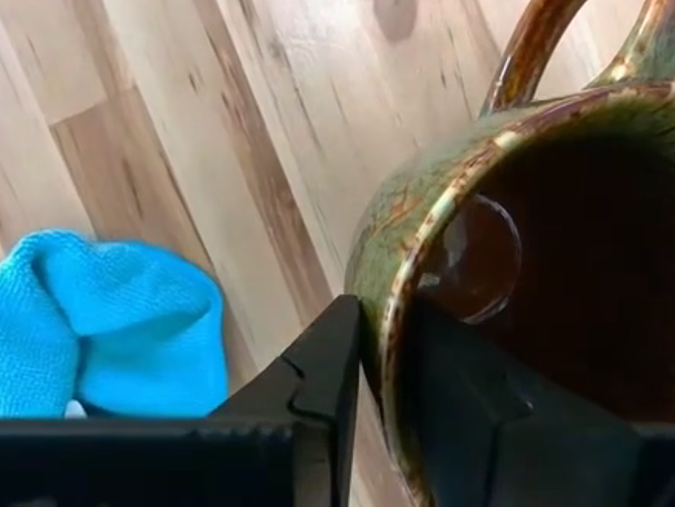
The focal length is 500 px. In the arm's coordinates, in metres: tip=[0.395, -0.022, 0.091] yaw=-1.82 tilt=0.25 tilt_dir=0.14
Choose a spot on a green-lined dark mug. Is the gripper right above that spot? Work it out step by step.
Green-lined dark mug: pixel (620, 211)
Where the gripper would land: (390, 320)
Error right in the image: about 0.063 m
Error up in the image: about 0.021 m
Image right, in the arm's axes = (cos(yaw), sin(yaw)) = (cos(-1.82), sin(-1.82)) = (-0.247, -0.969)
Image up, in the arm's axes = (-sin(yaw), cos(yaw)) = (0.969, -0.247)
Move = error right * image right + error up * image up = 0.063 * (-0.247, -0.969) + 0.021 * (0.969, -0.247) = (0.005, -0.066) m
New position = tip + move = (0.395, -0.022) + (0.005, -0.066) = (0.400, -0.088) m
Distance to move = sqrt(0.005^2 + (-0.066)^2) = 0.066 m
Lined up (within 0.02 m)? 0.066 >= 0.02, so no
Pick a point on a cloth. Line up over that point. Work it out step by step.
Cloth: pixel (85, 324)
Where the gripper would land: (390, 320)
Error right in the image: about -0.121 m
Error up in the image: about -0.026 m
Image right, in the arm's axes = (cos(yaw), sin(yaw)) = (cos(-1.82), sin(-1.82)) = (-0.247, -0.969)
Image up, in the arm's axes = (-sin(yaw), cos(yaw)) = (0.969, -0.247)
Move = error right * image right + error up * image up = -0.121 * (-0.247, -0.969) + (-0.026) * (0.969, -0.247) = (0.005, 0.124) m
New position = tip + move = (0.395, -0.022) + (0.005, 0.124) = (0.400, 0.102) m
Distance to move = sqrt(0.005^2 + 0.124^2) = 0.124 m
Lined up before moving (within 0.02 m)? 0.124 >= 0.02, so no
